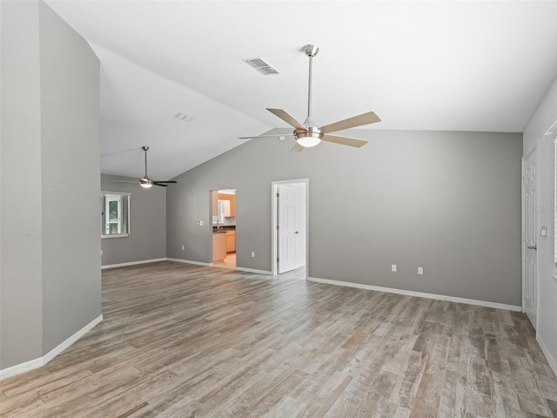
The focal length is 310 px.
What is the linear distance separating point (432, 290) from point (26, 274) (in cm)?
536

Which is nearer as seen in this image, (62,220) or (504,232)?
(62,220)

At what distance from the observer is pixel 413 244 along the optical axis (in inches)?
207

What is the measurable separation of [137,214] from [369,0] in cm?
796

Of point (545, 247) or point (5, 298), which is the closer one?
point (5, 298)

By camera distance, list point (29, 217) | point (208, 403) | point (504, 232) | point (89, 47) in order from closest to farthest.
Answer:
point (208, 403)
point (29, 217)
point (89, 47)
point (504, 232)

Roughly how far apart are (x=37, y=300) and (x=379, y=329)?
353 centimetres

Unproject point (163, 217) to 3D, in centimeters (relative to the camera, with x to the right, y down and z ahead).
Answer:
(-341, 24, 912)

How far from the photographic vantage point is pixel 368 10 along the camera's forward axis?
2229mm

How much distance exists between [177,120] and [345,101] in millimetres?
3119

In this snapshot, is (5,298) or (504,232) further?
(504,232)

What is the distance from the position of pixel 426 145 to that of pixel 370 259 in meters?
2.18

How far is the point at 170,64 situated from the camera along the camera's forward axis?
3.65 metres

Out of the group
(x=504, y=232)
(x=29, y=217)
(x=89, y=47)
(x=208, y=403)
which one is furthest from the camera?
(x=504, y=232)

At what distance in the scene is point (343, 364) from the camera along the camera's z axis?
2.82 metres

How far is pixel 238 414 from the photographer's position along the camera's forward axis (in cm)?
212

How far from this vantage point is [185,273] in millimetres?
7129

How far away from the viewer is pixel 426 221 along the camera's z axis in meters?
5.15

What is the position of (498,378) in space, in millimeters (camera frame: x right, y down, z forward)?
(1852, 1426, 2604)

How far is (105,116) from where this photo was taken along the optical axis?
16.5ft

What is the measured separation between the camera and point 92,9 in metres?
2.70

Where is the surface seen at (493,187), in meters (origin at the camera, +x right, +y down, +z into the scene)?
(3.23, -0.32, 4.66)

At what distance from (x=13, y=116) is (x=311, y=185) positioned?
4.75 m
